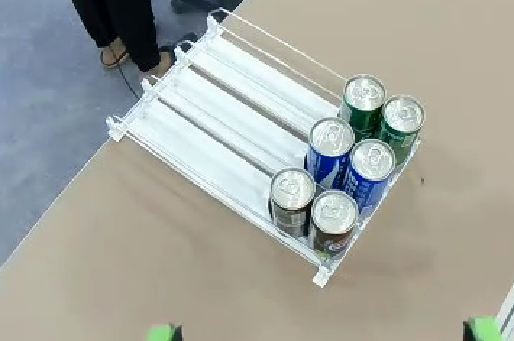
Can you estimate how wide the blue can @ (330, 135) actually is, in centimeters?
That'd be about 4.4cm.
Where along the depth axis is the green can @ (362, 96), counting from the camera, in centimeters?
Around 61.5cm.
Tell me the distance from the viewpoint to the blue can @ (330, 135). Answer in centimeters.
59.2cm, roughly.
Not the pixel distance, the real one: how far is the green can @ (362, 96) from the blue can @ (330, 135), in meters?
About 0.066m.
